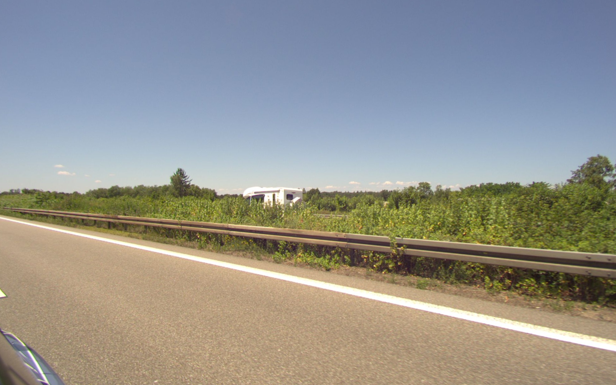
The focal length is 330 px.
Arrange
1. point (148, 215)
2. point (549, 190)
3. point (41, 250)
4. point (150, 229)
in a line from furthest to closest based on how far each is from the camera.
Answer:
point (549, 190) → point (150, 229) → point (148, 215) → point (41, 250)

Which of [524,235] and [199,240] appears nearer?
[524,235]

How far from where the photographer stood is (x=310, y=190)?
2478cm

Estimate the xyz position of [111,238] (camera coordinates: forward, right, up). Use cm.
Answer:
(1261, -753, -171)

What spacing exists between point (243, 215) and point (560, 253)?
874cm

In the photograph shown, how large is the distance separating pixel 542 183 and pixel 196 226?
2919 centimetres

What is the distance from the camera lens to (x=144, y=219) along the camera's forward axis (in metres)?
12.8

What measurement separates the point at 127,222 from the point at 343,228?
9.91 meters

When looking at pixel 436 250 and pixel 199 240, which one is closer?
pixel 436 250

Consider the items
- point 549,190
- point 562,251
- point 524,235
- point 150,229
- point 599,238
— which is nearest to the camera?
point 562,251

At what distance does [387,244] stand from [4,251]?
35.3ft

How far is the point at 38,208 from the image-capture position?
25078 millimetres

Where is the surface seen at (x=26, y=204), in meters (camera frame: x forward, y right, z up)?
(31.58, -27.22, -1.13)

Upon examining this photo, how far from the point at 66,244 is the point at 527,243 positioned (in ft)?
41.7

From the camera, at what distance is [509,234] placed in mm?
6201

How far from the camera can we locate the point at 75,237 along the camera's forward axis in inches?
506

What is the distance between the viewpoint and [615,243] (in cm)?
518

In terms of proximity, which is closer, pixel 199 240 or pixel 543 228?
pixel 543 228

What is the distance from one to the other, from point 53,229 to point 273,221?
44.5 ft

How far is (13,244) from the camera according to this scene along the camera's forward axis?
11022mm

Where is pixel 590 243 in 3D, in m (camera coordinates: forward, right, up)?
(4.64, 3.82, -0.67)

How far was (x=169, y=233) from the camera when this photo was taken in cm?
1219

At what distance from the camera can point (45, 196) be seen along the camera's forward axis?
29.3 metres
